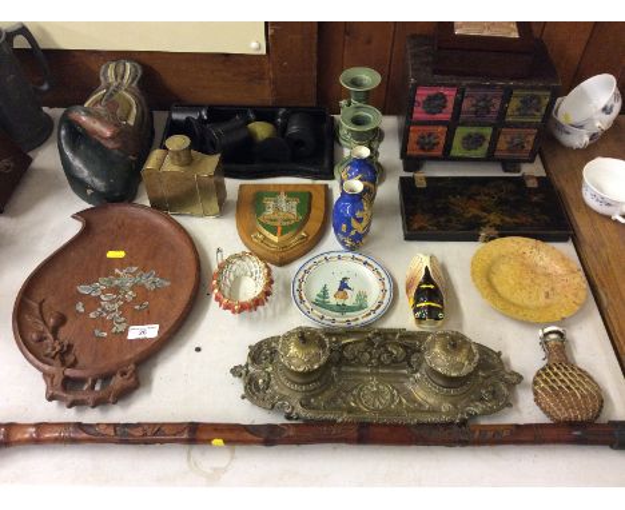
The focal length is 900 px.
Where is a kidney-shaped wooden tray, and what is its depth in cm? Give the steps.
Location: (107, 303)
Edge pixels: (46, 397), (166, 215)
Size in the image = √((166 - 46)² + (397 - 215)²) = 218 px
Physical size ≈ 28.2 cm
Depth = focal length × physical size / size in the image = 900 × 28.2 / 218 = 116.4 cm
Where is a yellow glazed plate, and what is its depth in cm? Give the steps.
Location: (528, 279)
Edge pixels: (472, 261), (585, 298)
Size in the image = √((585 - 472)² + (298 - 261)²) = 119 px
Physical size ≈ 15.8 cm
Depth = focal length × physical size / size in the image = 900 × 15.8 / 119 = 119.5 cm
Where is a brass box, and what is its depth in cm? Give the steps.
Location: (184, 182)
Edge pixels: (142, 170), (225, 194)
Size in the image = √((225 - 142)² + (194 - 170)²) = 86 px
Physical size ≈ 11.7 cm
Depth = focal length × physical size / size in the image = 900 × 11.7 / 86 = 122.4 cm
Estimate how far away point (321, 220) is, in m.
1.251
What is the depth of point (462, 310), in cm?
117.6
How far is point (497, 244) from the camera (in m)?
1.226
